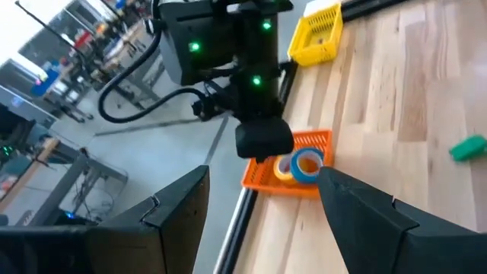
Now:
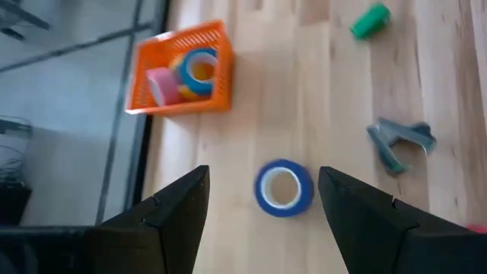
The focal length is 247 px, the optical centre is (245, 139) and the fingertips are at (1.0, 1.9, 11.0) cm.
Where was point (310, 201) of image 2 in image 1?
out of view
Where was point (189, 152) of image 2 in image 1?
[286, 233]
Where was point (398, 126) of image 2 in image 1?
out of view
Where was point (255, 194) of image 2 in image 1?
out of view
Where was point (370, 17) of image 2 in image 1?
[469, 145]
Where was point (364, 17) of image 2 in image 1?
[463, 144]
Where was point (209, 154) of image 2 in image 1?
[306, 233]
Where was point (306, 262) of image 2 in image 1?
out of view
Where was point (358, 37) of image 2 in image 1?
[457, 159]
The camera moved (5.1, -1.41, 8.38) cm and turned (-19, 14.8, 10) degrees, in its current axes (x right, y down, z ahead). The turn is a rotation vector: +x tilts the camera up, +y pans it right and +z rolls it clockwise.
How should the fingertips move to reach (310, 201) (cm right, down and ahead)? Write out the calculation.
Same point in image 1: out of view, so can't triangulate
Depth ≈ 25.9 cm
Right of the camera = (x − centre x) × depth ÷ focal length = (310 − 245) × 25.9 ÷ 247 = 6.8 cm
Down from the camera = (y − centre y) × depth ÷ focal length = (201 − 139) × 25.9 ÷ 247 = 6.5 cm
Offset = (right, down, depth) − fingertips = (6.8, 6.5, 25.9) − (1.0, 1.9, 11.0) = (5.8, 4.6, 14.9) cm
Is that point where the fingertips would close? no
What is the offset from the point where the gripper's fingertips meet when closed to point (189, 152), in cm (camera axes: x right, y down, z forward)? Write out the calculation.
Same point in image 1: (286, 233)
Lens distortion: small
Corrected for the turn = (286, 233) rotated by (19, -14.8, -10) degrees = (229, 144)
Parallax in x = 229 − 189 = 40 px
Pixels from centre = 229 − 245 = -16 px
Depth = (focal length × move right − pixels from centre × move ahead) ÷ parallax = (247 × 5.1 − (-16) × 8.38) ÷ 40 = (1259.7 − (-134.08)) ÷ 40 = 1393.78 ÷ 40 = 34.8 cm
Right of the camera = (x − centre x) × depth ÷ focal length = (189 − 245) × 34.8 ÷ 247 = -7.9 cm
Down from the camera = (y − centre y) × depth ÷ focal length = (152 − 139) × 34.8 ÷ 247 = 1.8 cm
Offset = (right, down, depth) − fingertips = (-7.9, 1.8, 34.8) − (1.0, 1.9, 11.0) = (-8.9, -0.1, 23.8) cm
Is that point where the fingertips would close? no
